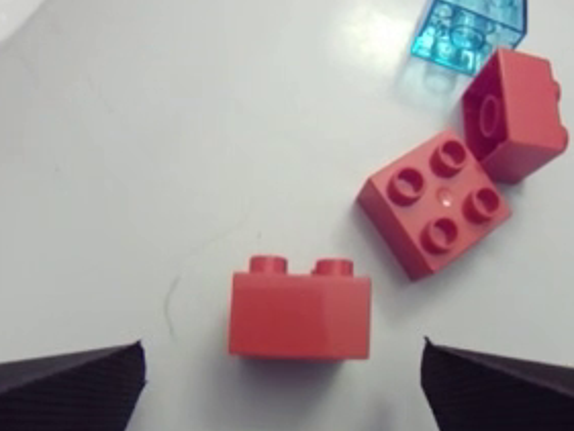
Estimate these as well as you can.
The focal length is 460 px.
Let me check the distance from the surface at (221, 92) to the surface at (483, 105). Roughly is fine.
About 0.08 m, straight-line.
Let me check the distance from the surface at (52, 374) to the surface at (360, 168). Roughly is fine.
About 0.11 m, straight-line.
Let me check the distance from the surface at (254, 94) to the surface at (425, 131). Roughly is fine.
About 0.06 m, straight-line.
